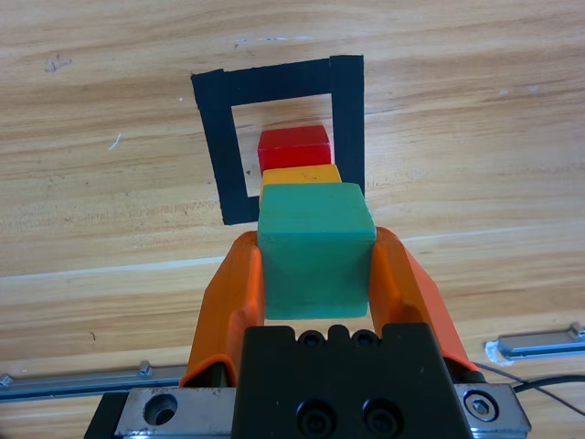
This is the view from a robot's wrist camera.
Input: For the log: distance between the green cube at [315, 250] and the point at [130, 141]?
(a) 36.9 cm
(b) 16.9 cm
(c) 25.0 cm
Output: (b)
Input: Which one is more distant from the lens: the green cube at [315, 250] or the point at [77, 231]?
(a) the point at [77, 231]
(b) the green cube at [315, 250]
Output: (a)
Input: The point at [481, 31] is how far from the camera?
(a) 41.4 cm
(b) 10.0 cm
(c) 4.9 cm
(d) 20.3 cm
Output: (d)
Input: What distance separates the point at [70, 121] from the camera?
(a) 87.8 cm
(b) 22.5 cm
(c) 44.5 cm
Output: (b)
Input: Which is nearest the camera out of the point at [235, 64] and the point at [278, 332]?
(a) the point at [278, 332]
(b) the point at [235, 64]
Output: (a)
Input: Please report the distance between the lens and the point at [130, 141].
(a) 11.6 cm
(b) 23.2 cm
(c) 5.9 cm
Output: (b)
